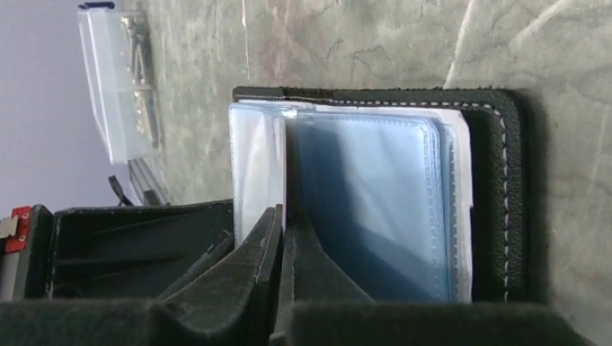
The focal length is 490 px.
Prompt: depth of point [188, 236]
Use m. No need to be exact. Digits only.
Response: 0.21

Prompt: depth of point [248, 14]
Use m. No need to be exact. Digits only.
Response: 0.20

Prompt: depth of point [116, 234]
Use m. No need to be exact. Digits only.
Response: 0.21

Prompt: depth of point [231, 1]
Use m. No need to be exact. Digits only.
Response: 0.21

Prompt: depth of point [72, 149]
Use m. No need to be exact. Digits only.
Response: 0.69

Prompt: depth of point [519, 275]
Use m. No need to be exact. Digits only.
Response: 0.09

